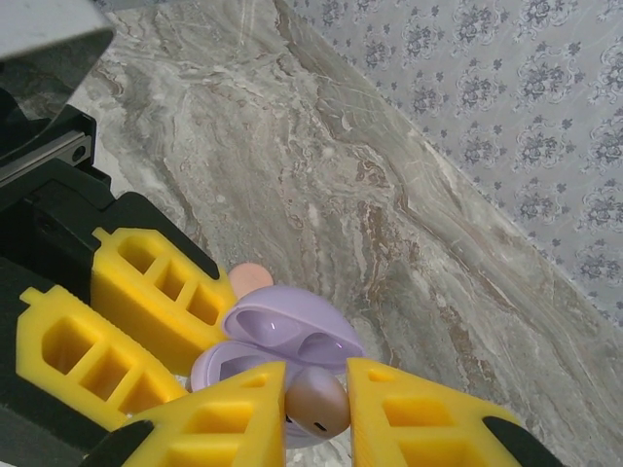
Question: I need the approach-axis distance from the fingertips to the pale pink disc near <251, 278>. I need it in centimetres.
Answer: 26.6 cm

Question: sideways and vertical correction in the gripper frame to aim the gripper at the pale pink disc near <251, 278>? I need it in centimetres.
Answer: 6.3 cm to the left / 13.7 cm down

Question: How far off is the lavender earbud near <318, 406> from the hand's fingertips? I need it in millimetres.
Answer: 8 mm

